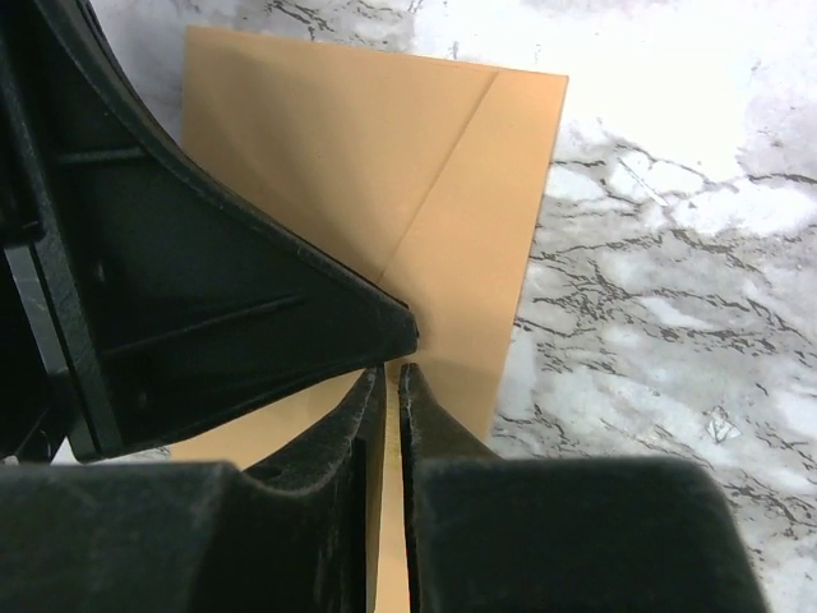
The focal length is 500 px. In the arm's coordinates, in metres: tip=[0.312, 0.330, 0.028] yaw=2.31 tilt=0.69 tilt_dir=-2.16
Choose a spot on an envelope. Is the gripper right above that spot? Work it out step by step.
Envelope: at (404, 162)
Going straight down, the gripper lands at: (401, 364)
Gap right in the picture ≈ 0.004 m
Gap up in the picture ≈ 0.062 m
Picture right, in the arm's axes = (cos(yaw), sin(yaw)) = (cos(2.31), sin(2.31)) = (-0.674, 0.739)
Picture up, in the arm's axes = (-sin(yaw), cos(yaw)) = (-0.739, -0.674)
Move = gap right * picture right + gap up * picture up = 0.004 * (-0.674, 0.739) + 0.062 * (-0.739, -0.674) = (-0.049, -0.039) m
Target = tip + move = (0.312, 0.330) + (-0.049, -0.039) = (0.263, 0.291) m
Distance to move = sqrt((-0.049)^2 + (-0.039)^2) = 0.063 m
Lined up (within 0.02 m)? 0.063 >= 0.02, so no
